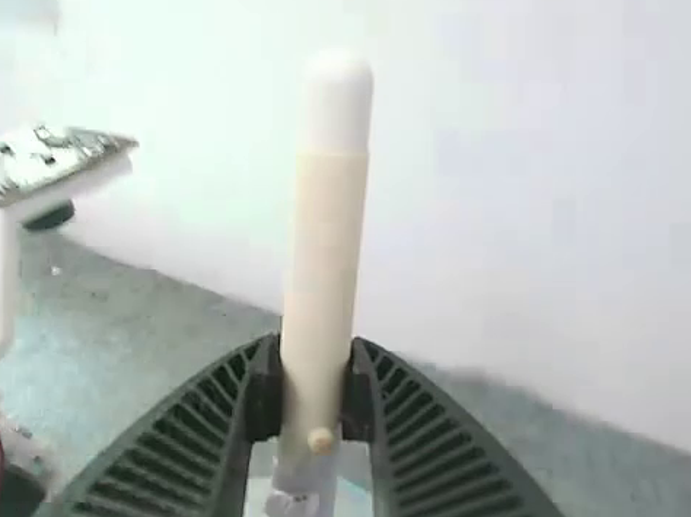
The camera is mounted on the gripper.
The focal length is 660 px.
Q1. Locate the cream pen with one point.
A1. (325, 208)

